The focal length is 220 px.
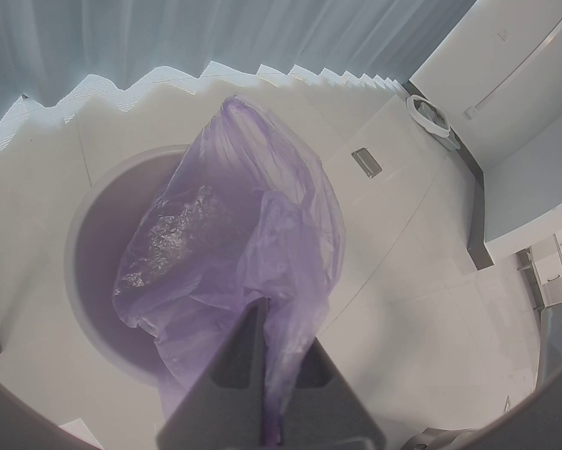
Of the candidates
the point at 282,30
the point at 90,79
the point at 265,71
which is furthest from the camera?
the point at 265,71

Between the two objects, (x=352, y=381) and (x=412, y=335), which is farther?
(x=412, y=335)

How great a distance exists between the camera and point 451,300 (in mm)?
715

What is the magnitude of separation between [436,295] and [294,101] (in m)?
0.882

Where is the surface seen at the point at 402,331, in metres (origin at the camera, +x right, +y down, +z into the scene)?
(0.340, 0.308, 0.560)

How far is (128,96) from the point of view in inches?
17.63

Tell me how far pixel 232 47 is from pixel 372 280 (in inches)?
32.39

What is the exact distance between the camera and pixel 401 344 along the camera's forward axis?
0.542m

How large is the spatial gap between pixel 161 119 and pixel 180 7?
0.303 m

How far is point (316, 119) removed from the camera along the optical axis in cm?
76.2

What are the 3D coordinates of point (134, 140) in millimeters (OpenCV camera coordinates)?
(-344, -189, 421)

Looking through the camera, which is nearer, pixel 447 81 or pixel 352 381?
pixel 352 381

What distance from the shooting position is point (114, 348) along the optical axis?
0.128 metres

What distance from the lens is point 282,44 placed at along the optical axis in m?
0.623

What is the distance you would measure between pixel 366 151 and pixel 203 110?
63.5 cm

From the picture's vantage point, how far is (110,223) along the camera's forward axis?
0.185 meters

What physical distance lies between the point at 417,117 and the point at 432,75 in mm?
597

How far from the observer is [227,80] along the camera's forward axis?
2.092ft

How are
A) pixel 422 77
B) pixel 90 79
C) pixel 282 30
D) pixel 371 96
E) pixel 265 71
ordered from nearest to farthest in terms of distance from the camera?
pixel 90 79
pixel 282 30
pixel 265 71
pixel 371 96
pixel 422 77

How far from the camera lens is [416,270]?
0.685m

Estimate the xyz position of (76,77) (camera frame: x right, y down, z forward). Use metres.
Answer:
(-0.511, -0.347, 0.329)

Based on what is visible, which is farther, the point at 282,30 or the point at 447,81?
the point at 447,81

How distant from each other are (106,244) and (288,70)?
0.897 metres
